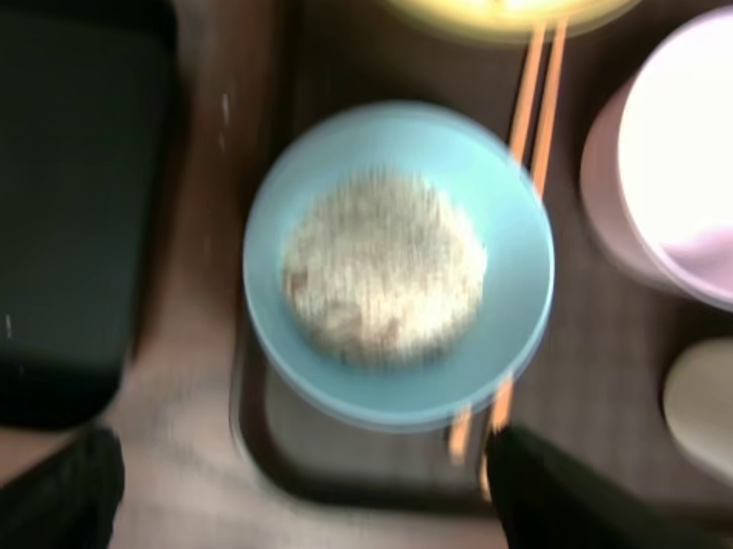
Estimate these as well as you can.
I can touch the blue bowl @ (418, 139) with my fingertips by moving 5 centimeters right, 3 centimeters up and 17 centimeters forward.
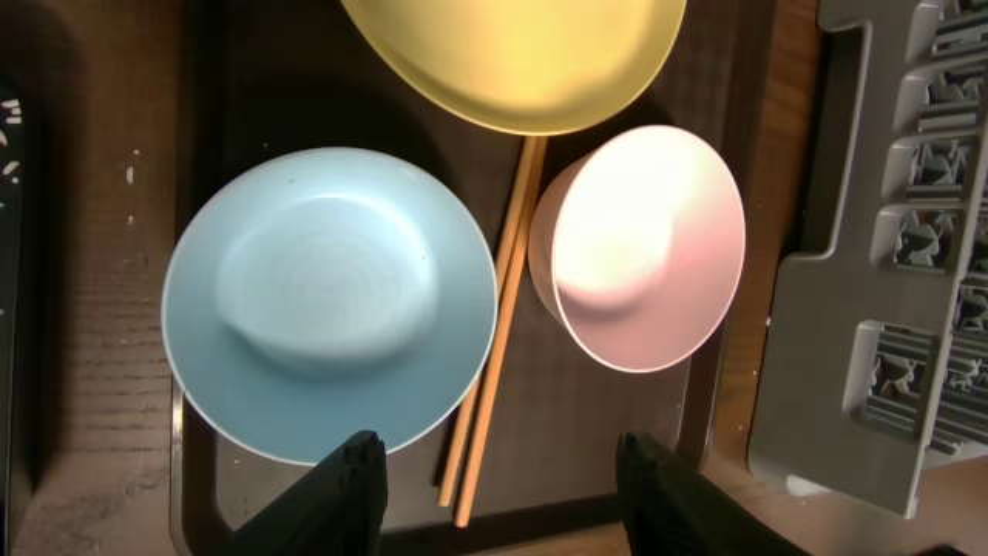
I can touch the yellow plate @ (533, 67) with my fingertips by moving 2 centimeters right, 6 centimeters up and 19 centimeters forward.
